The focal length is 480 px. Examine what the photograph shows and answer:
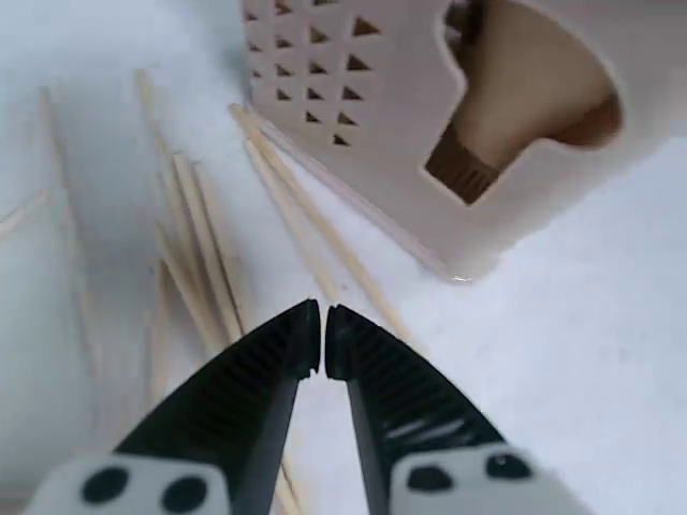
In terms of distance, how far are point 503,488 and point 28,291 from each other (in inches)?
7.64

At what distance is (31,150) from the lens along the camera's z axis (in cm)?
21.4

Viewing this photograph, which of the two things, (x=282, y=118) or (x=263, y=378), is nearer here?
(x=263, y=378)

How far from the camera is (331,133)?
0.197m

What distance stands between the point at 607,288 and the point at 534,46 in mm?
157

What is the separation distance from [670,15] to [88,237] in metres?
0.208

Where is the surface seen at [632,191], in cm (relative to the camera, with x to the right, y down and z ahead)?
(14.6, -3.5, 25.5)

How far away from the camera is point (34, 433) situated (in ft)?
0.577

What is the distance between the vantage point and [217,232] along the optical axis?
0.212 meters

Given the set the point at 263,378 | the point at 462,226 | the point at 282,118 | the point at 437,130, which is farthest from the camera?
the point at 282,118

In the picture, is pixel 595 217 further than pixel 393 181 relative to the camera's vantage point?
Yes

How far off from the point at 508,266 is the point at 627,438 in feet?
0.291

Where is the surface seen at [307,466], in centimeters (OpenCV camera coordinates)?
(-1.8, 8.0, 18.6)

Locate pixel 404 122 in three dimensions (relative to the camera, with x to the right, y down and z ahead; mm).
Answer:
(17, -45, 160)

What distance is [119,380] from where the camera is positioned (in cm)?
18.6

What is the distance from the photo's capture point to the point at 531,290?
22.7cm

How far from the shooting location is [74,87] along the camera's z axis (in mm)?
230

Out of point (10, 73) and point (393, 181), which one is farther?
point (10, 73)

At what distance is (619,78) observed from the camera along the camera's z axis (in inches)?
3.97

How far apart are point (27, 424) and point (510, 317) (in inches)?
7.81

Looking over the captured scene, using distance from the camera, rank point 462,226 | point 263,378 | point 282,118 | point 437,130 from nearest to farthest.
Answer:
point 263,378 < point 437,130 < point 462,226 < point 282,118

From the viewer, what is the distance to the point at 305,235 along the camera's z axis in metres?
0.218
